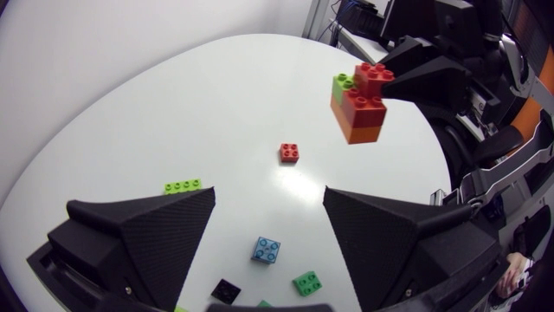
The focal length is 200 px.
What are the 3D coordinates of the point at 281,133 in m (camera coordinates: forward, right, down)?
(0.422, 0.030, -0.015)

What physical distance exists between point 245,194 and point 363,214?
275mm

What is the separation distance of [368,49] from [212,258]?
1177 millimetres

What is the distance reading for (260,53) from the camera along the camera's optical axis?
0.63 meters

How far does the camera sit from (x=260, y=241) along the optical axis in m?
0.24

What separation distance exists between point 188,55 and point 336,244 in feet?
2.15

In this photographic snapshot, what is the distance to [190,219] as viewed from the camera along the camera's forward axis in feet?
0.25

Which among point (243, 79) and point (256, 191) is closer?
point (256, 191)

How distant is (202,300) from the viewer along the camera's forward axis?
203mm

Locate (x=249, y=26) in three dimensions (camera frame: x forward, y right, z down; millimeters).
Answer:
(796, -83, -526)

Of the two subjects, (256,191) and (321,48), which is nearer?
(256,191)

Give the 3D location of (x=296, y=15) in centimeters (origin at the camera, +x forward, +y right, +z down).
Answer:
(102.9, 17.8, -77.4)

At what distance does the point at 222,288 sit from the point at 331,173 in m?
0.29

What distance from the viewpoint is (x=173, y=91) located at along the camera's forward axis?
452 millimetres

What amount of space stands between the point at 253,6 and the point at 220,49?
12.46 inches

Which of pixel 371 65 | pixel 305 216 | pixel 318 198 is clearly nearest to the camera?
pixel 305 216

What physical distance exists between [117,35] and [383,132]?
0.79m

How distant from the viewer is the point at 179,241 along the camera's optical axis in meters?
0.07

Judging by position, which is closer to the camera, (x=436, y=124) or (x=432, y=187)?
(x=432, y=187)

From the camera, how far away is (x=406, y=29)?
0.85m

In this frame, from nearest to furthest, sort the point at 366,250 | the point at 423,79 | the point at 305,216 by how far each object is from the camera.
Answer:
the point at 366,250, the point at 423,79, the point at 305,216

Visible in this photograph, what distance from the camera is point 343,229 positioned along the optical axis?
0.08 meters

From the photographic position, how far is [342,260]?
0.889 ft
